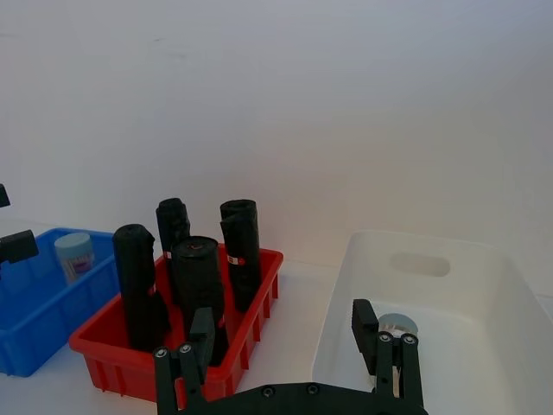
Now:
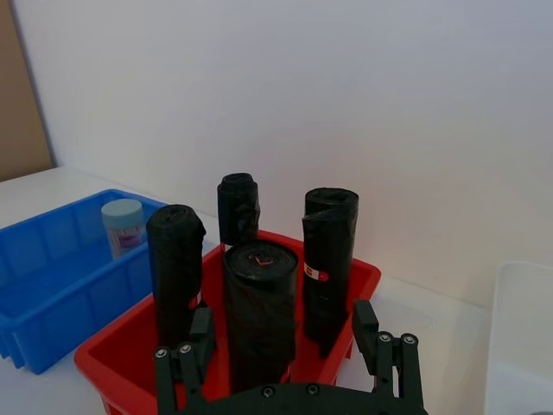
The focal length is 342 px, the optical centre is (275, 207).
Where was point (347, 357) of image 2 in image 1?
[267, 317]
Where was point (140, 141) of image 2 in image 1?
[73, 184]
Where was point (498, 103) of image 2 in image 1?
[338, 131]
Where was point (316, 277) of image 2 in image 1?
[236, 262]
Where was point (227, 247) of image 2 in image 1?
[169, 253]
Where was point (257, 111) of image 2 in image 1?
[177, 149]
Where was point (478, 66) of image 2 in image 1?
[322, 109]
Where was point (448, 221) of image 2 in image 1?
[326, 213]
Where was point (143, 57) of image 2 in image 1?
[71, 113]
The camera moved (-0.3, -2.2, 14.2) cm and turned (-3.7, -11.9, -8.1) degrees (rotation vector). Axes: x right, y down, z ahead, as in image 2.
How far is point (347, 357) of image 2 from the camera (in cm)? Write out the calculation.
Same point in image 1: (267, 317)
Lens distortion: small
Without the rotation = (267, 317) rotated by (3.7, 11.9, 8.1) degrees = (324, 297)
Disparity in y = 297 - 357 = -60 px
Pixels from centre = 297 - 207 = 90 px
Depth = (focal length * move down - pixels from centre * move ahead) / disparity = (342 * (-2.2) - 90 * 14.2) / (-60) = (-752.4 - 1278) / (-60) = -2030.4 / (-60) = 33.8 cm
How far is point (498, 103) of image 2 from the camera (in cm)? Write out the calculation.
Same point in image 1: (338, 131)
Lens distortion: small
Without the rotation = (338, 131) rotated by (3.7, 11.9, 8.1) degrees = (430, 117)
Disparity in x = 430 - 498 = -68 px
Pixels from centre = 430 - 275 = 155 px
Depth = (focal length * move right - pixels from centre * move ahead) / disparity = (342 * (-0.3) - 155 * 14.2) / (-68) = (-102.6 - 2201) / (-68) = -2303.6 / (-68) = 33.9 cm
